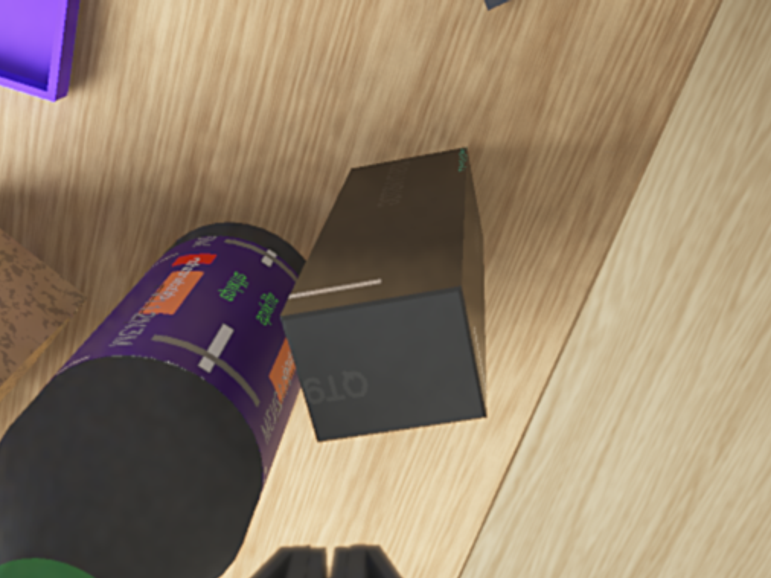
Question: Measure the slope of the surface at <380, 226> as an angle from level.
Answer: 90 degrees

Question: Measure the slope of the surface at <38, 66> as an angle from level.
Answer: 0 degrees

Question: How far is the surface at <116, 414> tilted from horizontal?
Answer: 63 degrees

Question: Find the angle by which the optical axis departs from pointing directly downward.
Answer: 22 degrees

